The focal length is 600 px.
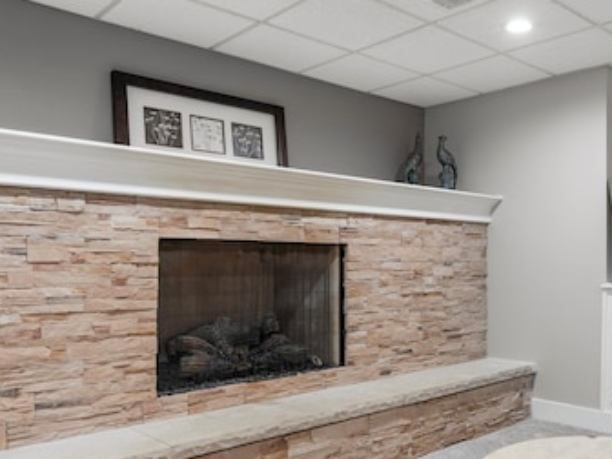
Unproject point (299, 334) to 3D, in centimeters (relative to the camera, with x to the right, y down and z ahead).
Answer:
(-3, 69, 399)

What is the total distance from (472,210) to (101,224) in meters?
2.64

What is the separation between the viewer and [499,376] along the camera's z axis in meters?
3.95

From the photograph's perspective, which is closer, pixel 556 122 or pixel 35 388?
pixel 35 388

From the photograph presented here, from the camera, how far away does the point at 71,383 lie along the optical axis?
2921mm

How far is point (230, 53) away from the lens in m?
4.01

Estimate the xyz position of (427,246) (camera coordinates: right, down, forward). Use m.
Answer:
(0.89, 0.13, 4.31)

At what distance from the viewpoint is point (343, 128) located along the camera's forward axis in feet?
15.0

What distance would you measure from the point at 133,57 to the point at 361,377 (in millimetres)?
2348

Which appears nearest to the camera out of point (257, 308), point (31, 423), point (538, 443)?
point (538, 443)

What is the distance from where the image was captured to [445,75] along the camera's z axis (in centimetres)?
421

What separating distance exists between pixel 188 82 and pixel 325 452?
7.58ft

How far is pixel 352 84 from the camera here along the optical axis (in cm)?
452

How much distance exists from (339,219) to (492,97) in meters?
1.69

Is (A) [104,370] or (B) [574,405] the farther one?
(B) [574,405]

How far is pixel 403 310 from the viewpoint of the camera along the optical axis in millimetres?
4156

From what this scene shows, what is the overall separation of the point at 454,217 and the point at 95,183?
2.49 meters

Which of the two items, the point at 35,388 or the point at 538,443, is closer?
the point at 538,443

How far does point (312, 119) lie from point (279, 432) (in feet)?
7.60

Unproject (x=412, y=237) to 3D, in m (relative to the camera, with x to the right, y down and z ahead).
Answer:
(0.77, 0.06, 4.25)

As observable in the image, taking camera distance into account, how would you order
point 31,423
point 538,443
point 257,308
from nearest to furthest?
point 538,443 → point 31,423 → point 257,308

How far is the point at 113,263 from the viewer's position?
10.1 feet

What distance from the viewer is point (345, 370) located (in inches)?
151
